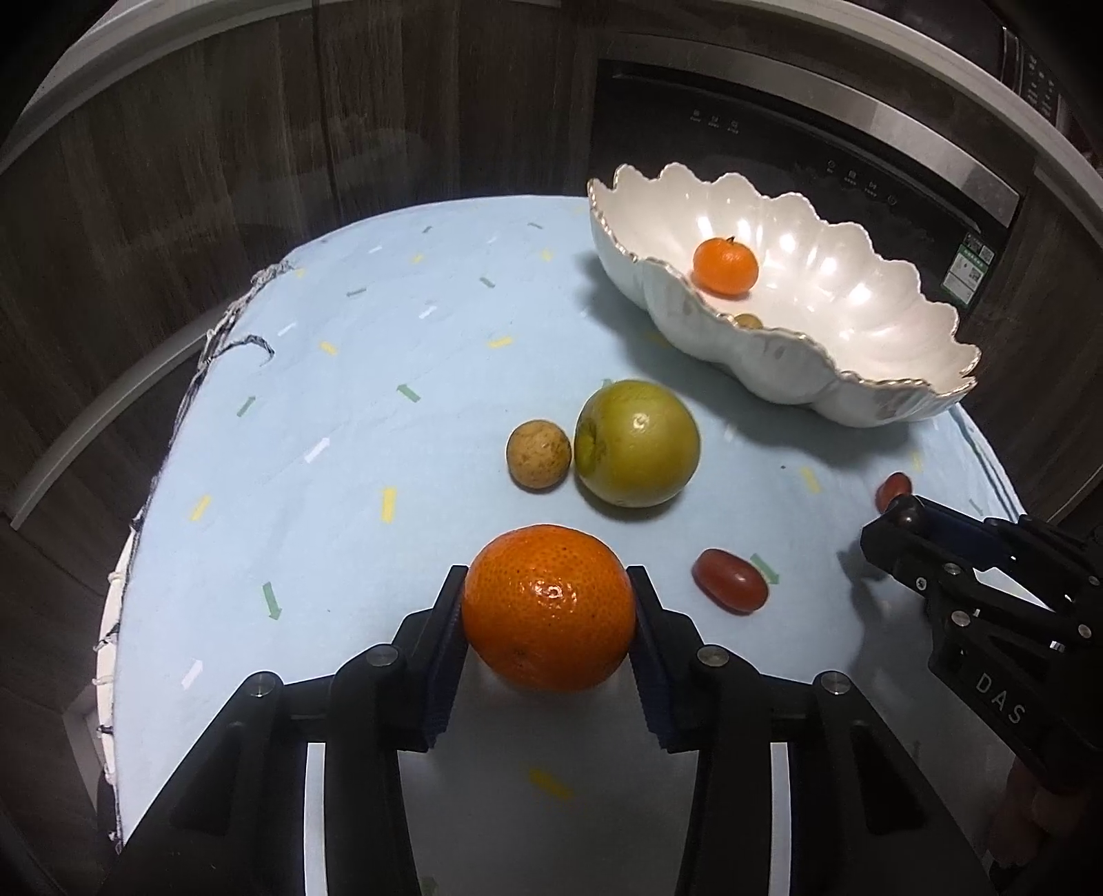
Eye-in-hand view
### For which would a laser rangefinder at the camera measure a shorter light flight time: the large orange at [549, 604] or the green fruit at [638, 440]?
the large orange

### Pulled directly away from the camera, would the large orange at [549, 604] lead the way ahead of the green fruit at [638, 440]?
no

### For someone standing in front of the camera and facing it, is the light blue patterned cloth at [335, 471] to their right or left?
right

